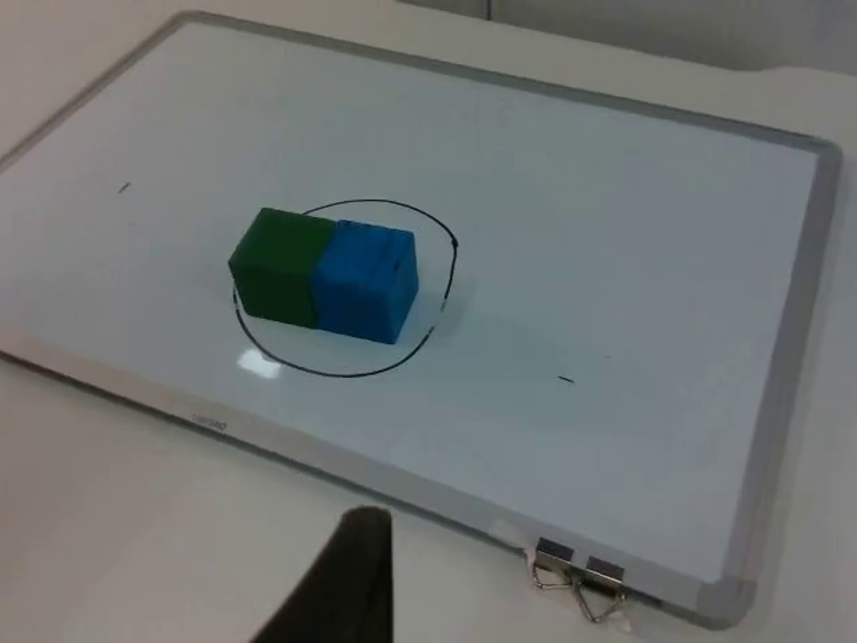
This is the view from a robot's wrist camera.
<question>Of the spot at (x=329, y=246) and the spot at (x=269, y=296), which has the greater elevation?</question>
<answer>spot at (x=329, y=246)</answer>
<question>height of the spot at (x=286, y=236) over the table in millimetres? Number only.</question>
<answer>56</answer>
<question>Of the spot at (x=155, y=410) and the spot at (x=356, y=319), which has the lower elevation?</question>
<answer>spot at (x=155, y=410)</answer>
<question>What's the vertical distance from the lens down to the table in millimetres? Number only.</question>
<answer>378</answer>
